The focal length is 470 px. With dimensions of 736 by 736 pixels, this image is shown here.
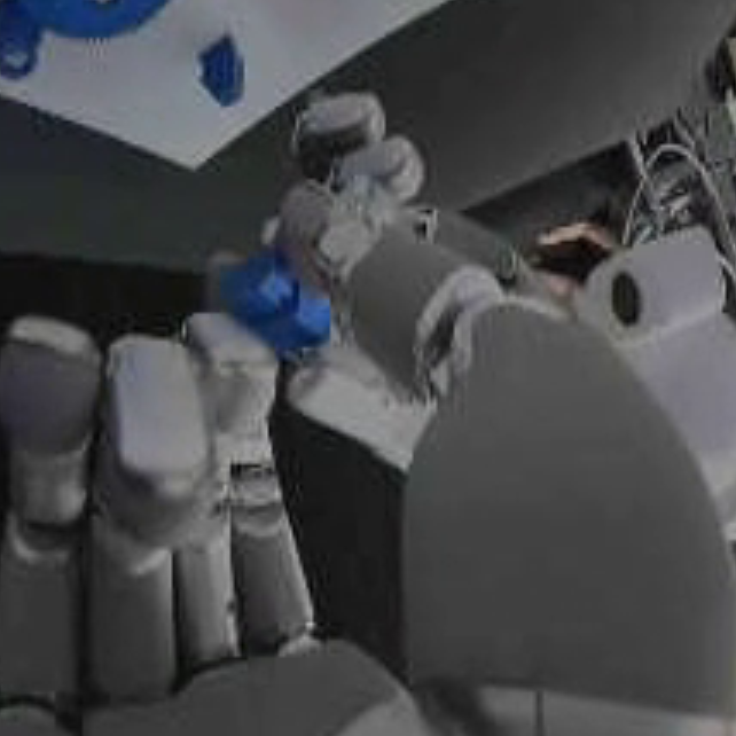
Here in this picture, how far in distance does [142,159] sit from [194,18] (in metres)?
0.12

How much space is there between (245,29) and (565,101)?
1.152ft

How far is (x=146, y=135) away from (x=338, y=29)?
121 millimetres

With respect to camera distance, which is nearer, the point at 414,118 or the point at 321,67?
the point at 321,67

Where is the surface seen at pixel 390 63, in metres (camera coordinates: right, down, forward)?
(0.017, -0.158, 0.278)

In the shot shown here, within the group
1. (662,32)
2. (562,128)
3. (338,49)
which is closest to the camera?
(338,49)

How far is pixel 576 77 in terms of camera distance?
37.3 cm

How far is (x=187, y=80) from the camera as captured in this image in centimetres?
21.3

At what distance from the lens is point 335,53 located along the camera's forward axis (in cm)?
24.3

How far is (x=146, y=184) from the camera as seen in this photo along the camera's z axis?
11.58 inches

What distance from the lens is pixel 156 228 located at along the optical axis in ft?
1.21

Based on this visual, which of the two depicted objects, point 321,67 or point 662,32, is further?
point 662,32

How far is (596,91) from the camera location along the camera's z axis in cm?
41.2

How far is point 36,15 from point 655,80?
541mm

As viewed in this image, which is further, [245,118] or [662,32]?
[662,32]

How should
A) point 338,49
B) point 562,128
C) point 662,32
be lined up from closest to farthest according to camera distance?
point 338,49, point 662,32, point 562,128

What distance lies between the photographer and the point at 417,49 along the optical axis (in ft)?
0.90

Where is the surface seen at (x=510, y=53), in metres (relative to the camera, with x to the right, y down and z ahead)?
(0.109, -0.186, 0.309)

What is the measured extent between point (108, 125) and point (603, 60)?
39.5cm

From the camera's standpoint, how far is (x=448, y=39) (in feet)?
0.89

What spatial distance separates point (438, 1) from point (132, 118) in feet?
0.58

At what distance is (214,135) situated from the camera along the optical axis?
0.27 m

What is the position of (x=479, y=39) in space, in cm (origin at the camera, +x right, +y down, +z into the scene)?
(7.9, -17.7, 28.3)
